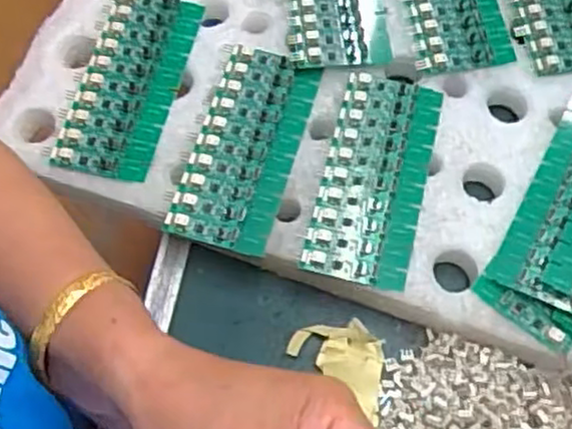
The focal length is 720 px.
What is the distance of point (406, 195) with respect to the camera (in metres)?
0.436

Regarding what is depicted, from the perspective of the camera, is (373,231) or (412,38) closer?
(373,231)

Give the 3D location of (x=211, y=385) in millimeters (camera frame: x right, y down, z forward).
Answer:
(-27, 63, 264)

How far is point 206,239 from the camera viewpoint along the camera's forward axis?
427mm

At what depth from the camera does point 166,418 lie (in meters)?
0.257

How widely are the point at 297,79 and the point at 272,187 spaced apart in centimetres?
7.8

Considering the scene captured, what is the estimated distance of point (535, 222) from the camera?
414mm

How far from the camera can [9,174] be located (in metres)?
0.354

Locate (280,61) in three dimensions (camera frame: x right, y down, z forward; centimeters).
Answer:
(-0.3, -10.0, 47.1)

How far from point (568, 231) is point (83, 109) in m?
0.306

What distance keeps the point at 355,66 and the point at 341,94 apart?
2.4 centimetres

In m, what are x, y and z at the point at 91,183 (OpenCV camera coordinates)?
(-0.121, -0.019, 0.447)

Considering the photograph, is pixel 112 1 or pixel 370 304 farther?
pixel 112 1

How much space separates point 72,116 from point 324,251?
0.605 ft

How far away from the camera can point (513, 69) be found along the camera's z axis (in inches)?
18.59

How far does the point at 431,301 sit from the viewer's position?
0.410 m

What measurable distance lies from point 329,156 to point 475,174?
9.5 cm

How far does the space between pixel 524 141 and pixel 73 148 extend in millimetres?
284

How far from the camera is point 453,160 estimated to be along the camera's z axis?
1.462 feet

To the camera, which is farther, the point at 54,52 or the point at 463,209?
the point at 54,52

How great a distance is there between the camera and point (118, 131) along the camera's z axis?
457 millimetres

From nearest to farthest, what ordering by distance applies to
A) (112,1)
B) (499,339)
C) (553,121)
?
(499,339), (553,121), (112,1)

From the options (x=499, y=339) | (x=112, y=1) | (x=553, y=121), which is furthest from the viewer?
(x=112, y=1)
